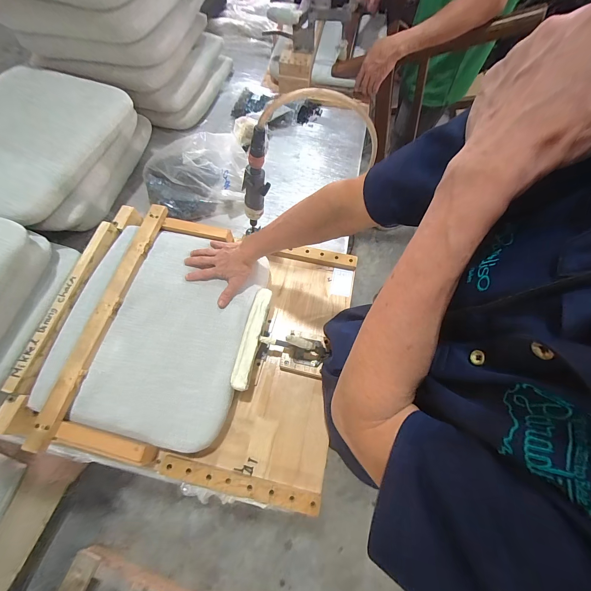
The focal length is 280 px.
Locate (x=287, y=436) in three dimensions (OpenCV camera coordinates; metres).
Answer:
(-0.015, 0.282, 0.558)

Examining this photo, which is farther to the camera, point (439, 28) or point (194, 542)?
point (194, 542)

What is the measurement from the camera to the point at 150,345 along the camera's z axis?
548 millimetres

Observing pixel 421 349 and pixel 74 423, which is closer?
pixel 421 349

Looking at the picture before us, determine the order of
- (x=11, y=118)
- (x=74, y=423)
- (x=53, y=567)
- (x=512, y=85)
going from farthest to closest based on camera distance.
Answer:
(x=53, y=567), (x=11, y=118), (x=74, y=423), (x=512, y=85)

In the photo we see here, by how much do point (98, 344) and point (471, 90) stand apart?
5.281 feet

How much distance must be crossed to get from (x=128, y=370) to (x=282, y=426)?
1.045ft

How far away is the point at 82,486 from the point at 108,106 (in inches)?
51.14

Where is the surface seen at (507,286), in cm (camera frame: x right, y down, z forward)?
(14.7, -0.6, 19.2)

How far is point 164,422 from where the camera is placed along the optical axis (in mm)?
499

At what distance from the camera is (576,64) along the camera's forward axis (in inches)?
6.20

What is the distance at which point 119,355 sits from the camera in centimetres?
54.1

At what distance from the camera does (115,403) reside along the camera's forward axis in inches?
20.25

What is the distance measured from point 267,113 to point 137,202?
0.489 m

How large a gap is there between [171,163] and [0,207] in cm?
35.8

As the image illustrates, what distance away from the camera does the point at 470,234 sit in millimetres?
193

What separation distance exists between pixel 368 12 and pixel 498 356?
3.938 ft

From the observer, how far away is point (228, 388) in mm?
524

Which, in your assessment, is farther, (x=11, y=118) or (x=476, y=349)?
(x=11, y=118)

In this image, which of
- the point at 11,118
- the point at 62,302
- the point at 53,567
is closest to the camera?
the point at 62,302

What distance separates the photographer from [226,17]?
3.460ft

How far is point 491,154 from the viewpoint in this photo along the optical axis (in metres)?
0.183

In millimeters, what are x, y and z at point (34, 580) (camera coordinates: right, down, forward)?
(-886, 968, 946)
